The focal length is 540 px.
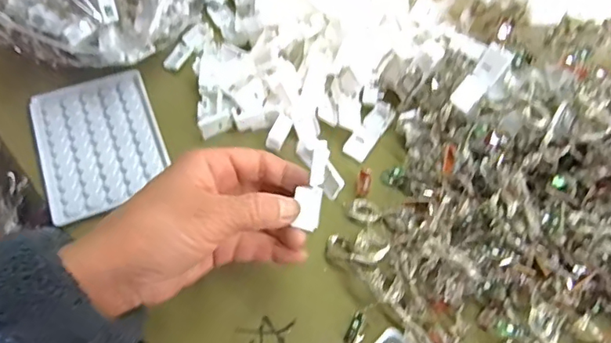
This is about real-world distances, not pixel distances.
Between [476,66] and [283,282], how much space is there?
0.216m

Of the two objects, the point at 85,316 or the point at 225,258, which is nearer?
the point at 85,316

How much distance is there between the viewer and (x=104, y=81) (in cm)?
47.4

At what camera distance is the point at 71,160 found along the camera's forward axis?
16.98 inches

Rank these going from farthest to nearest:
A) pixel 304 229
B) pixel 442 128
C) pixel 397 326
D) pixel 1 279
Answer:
pixel 442 128 > pixel 397 326 > pixel 304 229 > pixel 1 279

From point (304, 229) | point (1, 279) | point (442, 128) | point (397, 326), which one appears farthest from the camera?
point (442, 128)

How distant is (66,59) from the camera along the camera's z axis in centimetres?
44.5

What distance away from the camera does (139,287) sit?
0.981ft

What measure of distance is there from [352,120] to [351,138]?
1.6cm

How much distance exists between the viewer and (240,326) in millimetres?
370

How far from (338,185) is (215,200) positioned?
134 mm

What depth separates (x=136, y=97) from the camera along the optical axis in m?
0.468

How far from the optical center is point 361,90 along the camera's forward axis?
0.457 metres

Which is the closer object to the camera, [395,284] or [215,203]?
[215,203]

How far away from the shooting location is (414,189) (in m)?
0.404

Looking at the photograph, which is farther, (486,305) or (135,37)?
(135,37)

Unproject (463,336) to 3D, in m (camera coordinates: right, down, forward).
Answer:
(0.106, 0.111, 0.365)

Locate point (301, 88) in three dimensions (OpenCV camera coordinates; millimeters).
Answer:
(-4, -69, 450)

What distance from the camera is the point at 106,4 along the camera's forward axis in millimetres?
414

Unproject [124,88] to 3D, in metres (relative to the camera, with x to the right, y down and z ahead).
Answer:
(-0.158, -0.072, 0.471)

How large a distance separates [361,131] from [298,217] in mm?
142

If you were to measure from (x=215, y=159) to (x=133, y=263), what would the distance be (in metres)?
0.079

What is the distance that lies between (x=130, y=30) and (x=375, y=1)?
206 millimetres
